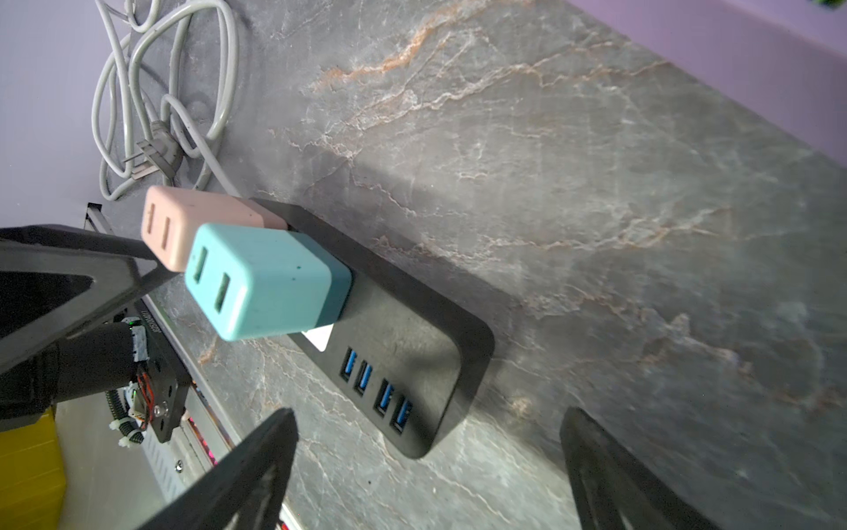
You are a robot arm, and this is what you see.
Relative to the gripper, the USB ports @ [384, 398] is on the left.
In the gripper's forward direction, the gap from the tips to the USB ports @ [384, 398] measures 2 cm.
